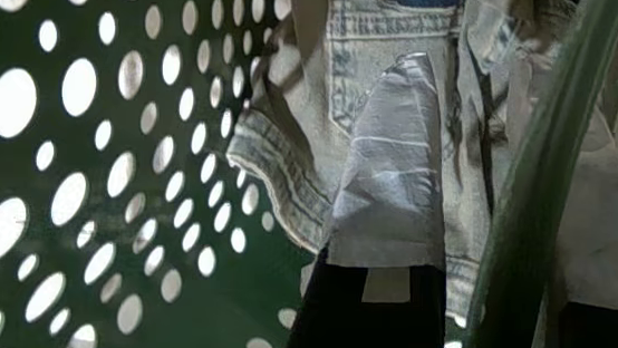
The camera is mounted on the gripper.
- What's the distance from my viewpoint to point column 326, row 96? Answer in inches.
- Looks like 14.7 inches.
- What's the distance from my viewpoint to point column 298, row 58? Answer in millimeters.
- The camera is 377 millimeters from point column 298, row 58.
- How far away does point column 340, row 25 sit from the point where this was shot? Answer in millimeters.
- The camera is 377 millimeters from point column 340, row 25.
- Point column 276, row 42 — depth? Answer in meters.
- Point column 276, row 42 sits about 0.374 meters away.
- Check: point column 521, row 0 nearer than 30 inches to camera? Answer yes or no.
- Yes.
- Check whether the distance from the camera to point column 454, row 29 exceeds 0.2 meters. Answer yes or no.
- Yes.
